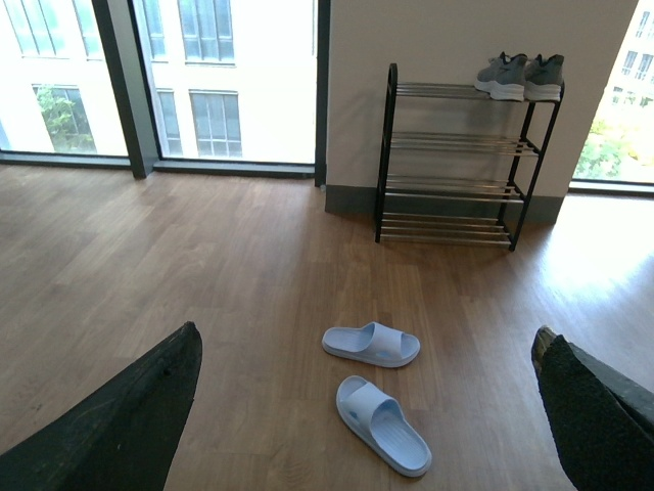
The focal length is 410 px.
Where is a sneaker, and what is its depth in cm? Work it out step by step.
Pixel: (503, 79)
Opposite edges: (478, 74), (524, 78)
Size in the image = √((524 - 478)² + (78 - 74)²) = 46 px
Actual size ≈ 12.2 cm
Distance from the camera = focal length × actual size / size in the image = 410 × 12.2 / 46 = 108.7 cm
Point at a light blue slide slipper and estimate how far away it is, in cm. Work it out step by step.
Pixel: (371, 413)
Opposite edges: (340, 384), (428, 466)
Size in the image = √((428 - 340)² + (466 - 384)²) = 120 px
Actual size ≈ 19.4 cm
Distance from the camera = focal length × actual size / size in the image = 410 × 19.4 / 120 = 66.3 cm
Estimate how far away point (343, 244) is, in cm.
122.2
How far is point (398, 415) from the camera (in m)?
0.695
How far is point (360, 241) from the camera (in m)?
1.236
